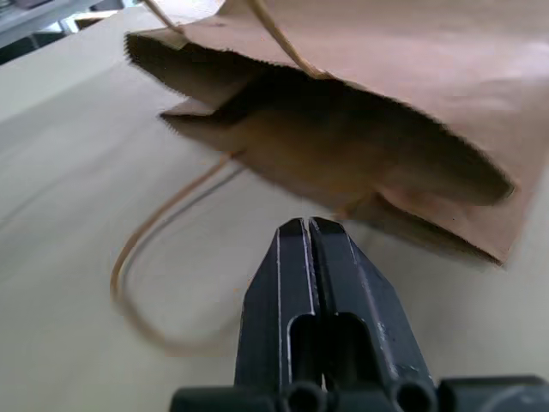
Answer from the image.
Where along the depth axis is the surface at (155, 289), counting from the camera, in centimetres? -> 14.2
How far would I have to move to get from the surface at (268, 254) to the surface at (96, 284) in a straight line, in centimetres? -> 11.0
What's the distance to the surface at (221, 193) from the camera position, in centimetres? -> 17.3
How far off is the surface at (32, 198) from whoever took this picture, in centimetres? -> 20.7
